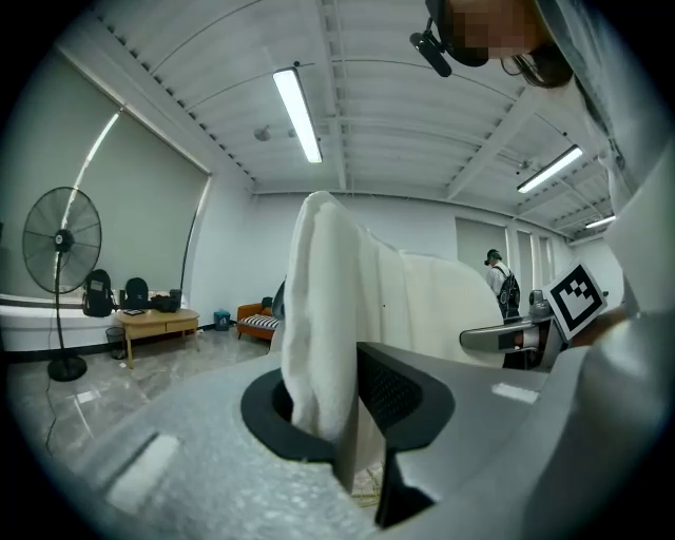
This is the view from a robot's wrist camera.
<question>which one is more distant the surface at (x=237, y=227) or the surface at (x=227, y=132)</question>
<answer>the surface at (x=237, y=227)</answer>
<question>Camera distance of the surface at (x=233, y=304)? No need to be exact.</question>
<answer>2.9 meters</answer>
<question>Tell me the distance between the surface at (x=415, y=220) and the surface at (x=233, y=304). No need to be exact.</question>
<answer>4.0 meters</answer>
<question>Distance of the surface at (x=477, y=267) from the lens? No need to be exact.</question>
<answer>2.6 meters</answer>
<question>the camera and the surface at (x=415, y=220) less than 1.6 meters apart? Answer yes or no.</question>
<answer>no</answer>
